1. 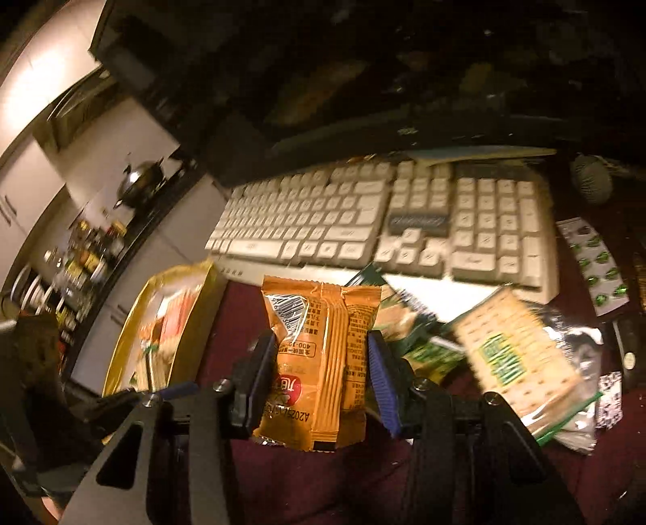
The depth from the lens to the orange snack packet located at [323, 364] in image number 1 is ten centimetres.
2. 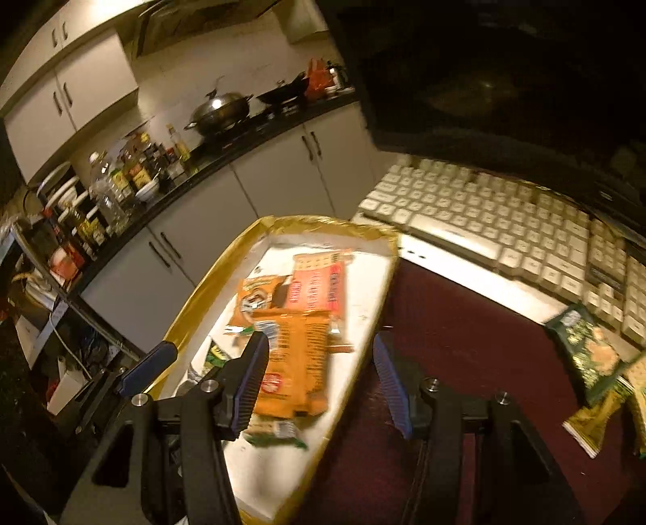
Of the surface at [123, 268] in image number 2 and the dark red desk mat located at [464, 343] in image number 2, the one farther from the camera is the surface at [123, 268] in image number 2.
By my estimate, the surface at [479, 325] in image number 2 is nineteen centimetres from the camera.
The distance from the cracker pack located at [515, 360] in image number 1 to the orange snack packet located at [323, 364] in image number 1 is ten centimetres.
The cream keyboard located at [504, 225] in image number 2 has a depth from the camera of twenty-one centimetres.
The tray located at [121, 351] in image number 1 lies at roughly twenty-nine centimetres from the camera.
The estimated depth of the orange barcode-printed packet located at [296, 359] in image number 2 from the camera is seventeen centimetres.
